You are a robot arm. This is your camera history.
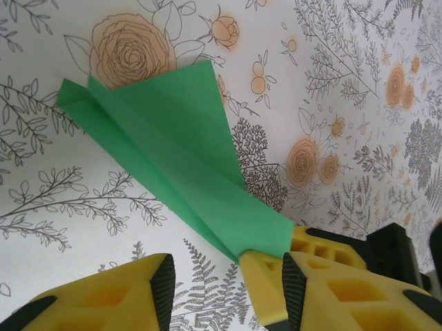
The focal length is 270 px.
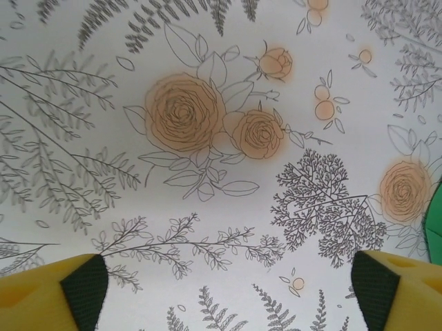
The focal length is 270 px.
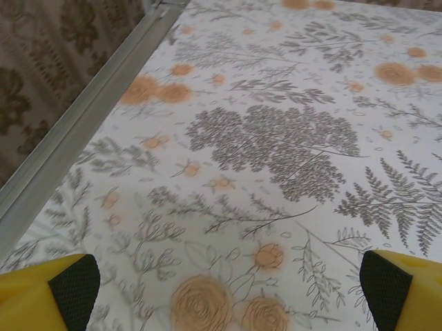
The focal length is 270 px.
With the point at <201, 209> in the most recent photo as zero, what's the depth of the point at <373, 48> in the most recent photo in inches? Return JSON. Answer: {"result_in": 4.5}
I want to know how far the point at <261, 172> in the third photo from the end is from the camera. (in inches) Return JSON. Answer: {"result_in": 7.5}
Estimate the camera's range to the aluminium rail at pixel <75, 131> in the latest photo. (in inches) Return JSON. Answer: {"result_in": 10.7}
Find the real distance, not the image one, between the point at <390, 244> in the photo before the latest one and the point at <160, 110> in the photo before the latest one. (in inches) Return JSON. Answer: {"result_in": 6.4}
